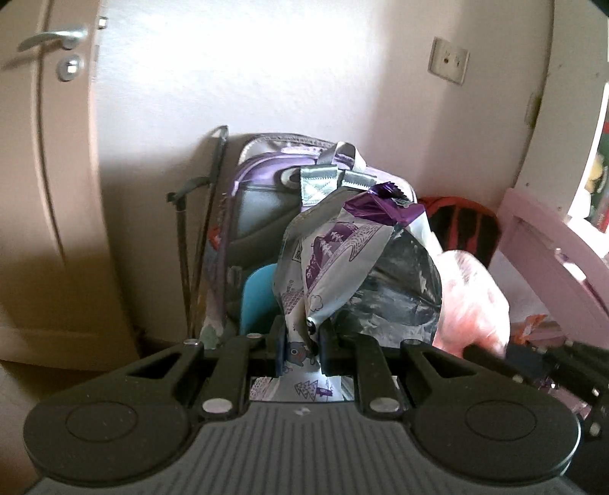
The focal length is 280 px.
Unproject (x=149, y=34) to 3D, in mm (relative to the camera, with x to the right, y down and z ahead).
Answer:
(-297, -424, 370)

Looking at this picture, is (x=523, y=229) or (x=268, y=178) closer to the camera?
(x=268, y=178)

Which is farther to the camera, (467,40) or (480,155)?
(480,155)

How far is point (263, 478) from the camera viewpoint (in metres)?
0.04

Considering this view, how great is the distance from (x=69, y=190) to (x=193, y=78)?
1.094 ft

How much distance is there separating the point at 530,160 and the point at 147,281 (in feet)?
3.40

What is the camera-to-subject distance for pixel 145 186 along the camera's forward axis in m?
0.55

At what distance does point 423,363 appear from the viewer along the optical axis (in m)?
0.08

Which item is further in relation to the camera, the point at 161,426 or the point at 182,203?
the point at 182,203

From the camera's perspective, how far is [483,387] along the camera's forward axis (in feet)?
0.19

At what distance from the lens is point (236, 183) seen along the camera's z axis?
0.36 metres

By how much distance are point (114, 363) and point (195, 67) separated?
87.4cm

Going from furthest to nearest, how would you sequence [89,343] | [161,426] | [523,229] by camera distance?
[89,343] > [523,229] > [161,426]

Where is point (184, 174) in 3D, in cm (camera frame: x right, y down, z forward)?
(-24.6, -16.4, 54.7)

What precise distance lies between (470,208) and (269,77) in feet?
1.62

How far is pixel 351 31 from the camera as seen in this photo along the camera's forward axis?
1.319 ft

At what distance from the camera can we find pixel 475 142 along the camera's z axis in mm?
518

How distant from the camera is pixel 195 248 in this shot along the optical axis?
58.3 centimetres

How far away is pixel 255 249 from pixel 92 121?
0.40 meters

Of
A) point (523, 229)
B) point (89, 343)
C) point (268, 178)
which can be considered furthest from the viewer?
point (89, 343)

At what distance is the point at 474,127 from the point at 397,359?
620 mm

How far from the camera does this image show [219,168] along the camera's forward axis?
0.53 metres

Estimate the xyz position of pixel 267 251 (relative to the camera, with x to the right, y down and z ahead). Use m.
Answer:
(-0.050, -0.003, 0.412)
